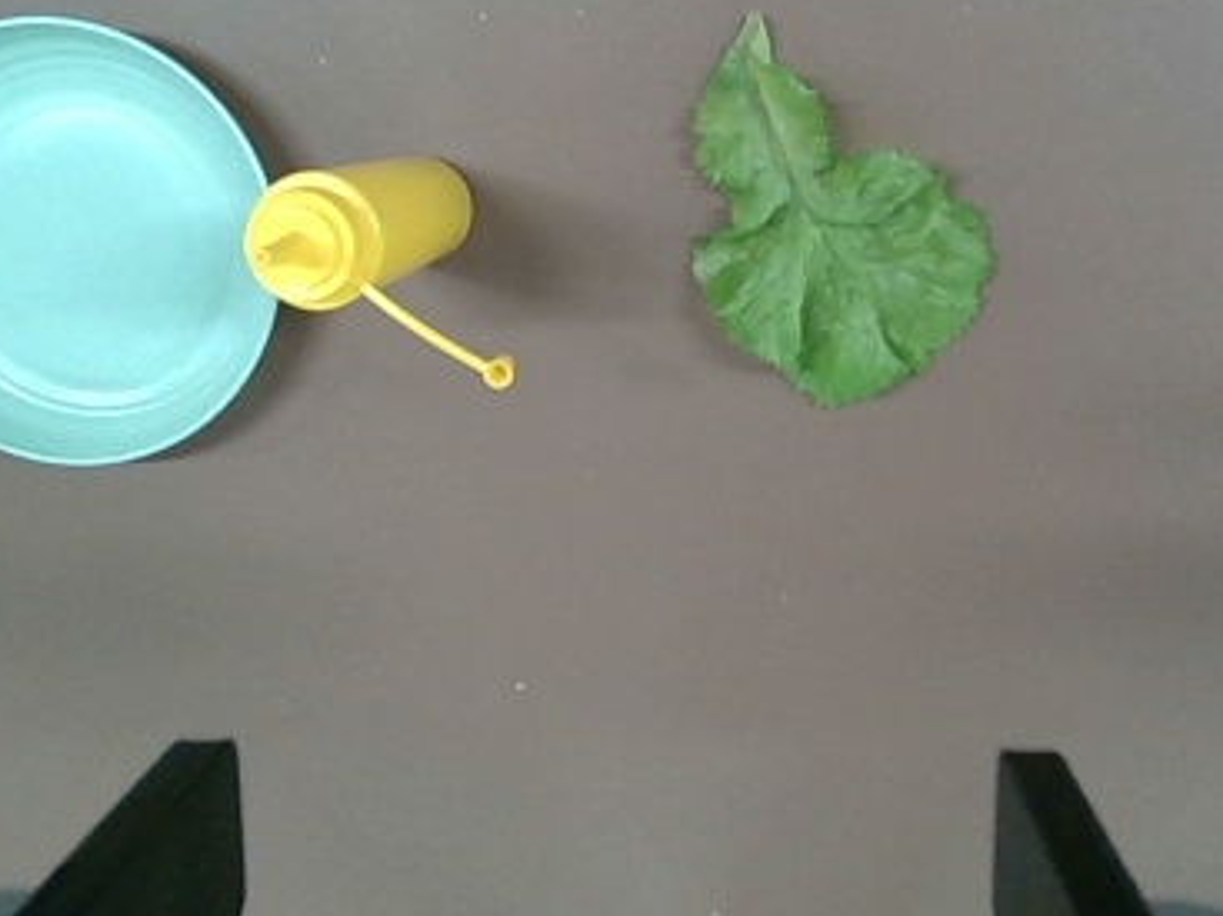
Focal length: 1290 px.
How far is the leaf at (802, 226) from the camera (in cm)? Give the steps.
Actual size ~ 14.2 cm
Edges: (698, 136), (942, 347)
Size in the image = sqrt((942 - 698)**2 + (347 - 136)**2) = 323 px
Distance = focal length * actual size / size in the image = 1290 * 14.2 / 323 = 56.7 cm
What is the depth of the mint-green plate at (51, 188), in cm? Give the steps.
Actual size ~ 19.8 cm
Edges: (37, 17), (73, 465)
Size in the image = sqrt((73 - 37)**2 + (465 - 17)**2) = 449 px
Distance = focal length * actual size / size in the image = 1290 * 19.8 / 449 = 56.9 cm
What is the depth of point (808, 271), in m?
0.565
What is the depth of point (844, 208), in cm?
55.3
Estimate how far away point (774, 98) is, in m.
0.548
